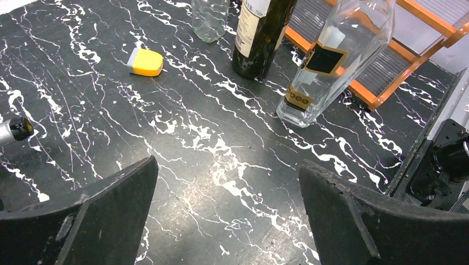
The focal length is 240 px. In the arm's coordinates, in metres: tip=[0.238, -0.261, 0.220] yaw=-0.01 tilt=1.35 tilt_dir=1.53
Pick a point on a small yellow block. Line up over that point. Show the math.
Small yellow block: pixel (145, 60)
Going straight down, the gripper lands at: (206, 214)
Offset right in the image ≈ -0.117 m
Offset up in the image ≈ 0.245 m
Image right, in the arm's axes = (cos(yaw), sin(yaw)) = (cos(-0.01), sin(-0.01)) = (1.000, -0.010)
Image up, in the arm's axes = (-sin(yaw), cos(yaw)) = (0.010, 1.000)
Move = offset right × image right + offset up × image up = -0.117 × (1.000, -0.010) + 0.245 × (0.010, 1.000) = (-0.115, 0.246) m
New position = tip + move = (0.238, -0.261) + (-0.115, 0.246) = (0.123, -0.015) m
Length of the move = √((-0.115)² + 0.246²) = 0.272 m
Lined up before moving (within 0.02 m)? 0.272 ≥ 0.02, so no
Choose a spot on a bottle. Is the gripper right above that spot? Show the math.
Bottle: pixel (355, 35)
Going straight down, the gripper lands at: (206, 214)
Offset right in the image ≈ 0.139 m
Offset up in the image ≈ 0.158 m
Image right, in the arm's axes = (cos(yaw), sin(yaw)) = (cos(-0.01), sin(-0.01)) = (1.000, -0.010)
Image up, in the arm's axes = (-sin(yaw), cos(yaw)) = (0.010, 1.000)
Move = offset right × image right + offset up × image up = 0.139 × (1.000, -0.010) + 0.158 × (0.010, 1.000) = (0.141, 0.157) m
New position = tip + move = (0.238, -0.261) + (0.141, 0.157) = (0.379, -0.104) m
Length of the move = √(0.141² + 0.157²) = 0.211 m
Lined up (within 0.02 m)? 0.211 ≥ 0.02, so no
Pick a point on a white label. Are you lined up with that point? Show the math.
White label: pixel (248, 22)
Going straight down, the gripper lands at: (206, 214)
Offset right in the image ≈ 0.041 m
Offset up in the image ≈ 0.248 m
Image right, in the arm's axes = (cos(yaw), sin(yaw)) = (cos(-0.01), sin(-0.01)) = (1.000, -0.010)
Image up, in the arm's axes = (-sin(yaw), cos(yaw)) = (0.010, 1.000)
Move = offset right × image right + offset up × image up = 0.041 × (1.000, -0.010) + 0.248 × (0.010, 1.000) = (0.043, 0.248) m
New position = tip + move = (0.238, -0.261) + (0.043, 0.248) = (0.281, -0.013) m
Length of the move = √(0.043² + 0.248²) = 0.252 m
Lined up (within 0.02 m)? 0.252 ≥ 0.02, so no
